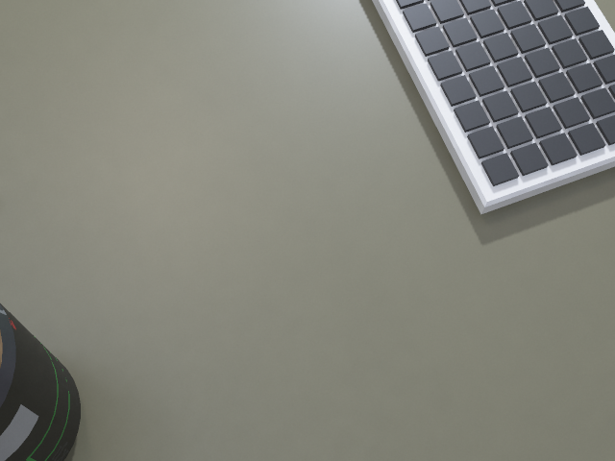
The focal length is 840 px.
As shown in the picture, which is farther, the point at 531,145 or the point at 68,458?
the point at 531,145

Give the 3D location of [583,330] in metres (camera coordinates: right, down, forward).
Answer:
(0.153, 0.056, 0.468)

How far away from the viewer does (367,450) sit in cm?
44.1

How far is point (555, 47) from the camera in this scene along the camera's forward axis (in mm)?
521

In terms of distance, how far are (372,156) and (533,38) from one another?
0.13 m

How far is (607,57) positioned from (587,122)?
0.05 metres

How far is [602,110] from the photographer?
504 millimetres

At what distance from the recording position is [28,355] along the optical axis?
0.35 metres

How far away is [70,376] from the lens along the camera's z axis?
443 millimetres

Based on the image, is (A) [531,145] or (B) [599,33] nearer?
(A) [531,145]

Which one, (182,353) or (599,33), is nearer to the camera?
(182,353)

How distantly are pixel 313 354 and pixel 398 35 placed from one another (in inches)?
8.21

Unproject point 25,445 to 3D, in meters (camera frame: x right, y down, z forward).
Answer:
(-0.124, 0.095, 0.372)

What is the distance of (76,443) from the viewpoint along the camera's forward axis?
0.44 metres

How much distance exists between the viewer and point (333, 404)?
1.475 ft

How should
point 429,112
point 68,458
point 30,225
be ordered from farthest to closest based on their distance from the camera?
point 429,112
point 30,225
point 68,458

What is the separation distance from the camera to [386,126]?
0.52m

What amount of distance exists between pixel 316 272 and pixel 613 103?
0.21 metres

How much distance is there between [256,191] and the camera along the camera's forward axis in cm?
49.8

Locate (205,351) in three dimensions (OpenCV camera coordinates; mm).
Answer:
(-56, 66, 460)

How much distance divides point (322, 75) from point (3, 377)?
0.931ft

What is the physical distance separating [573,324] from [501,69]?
15.9 cm

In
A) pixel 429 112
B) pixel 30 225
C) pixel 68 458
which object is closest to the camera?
pixel 68 458
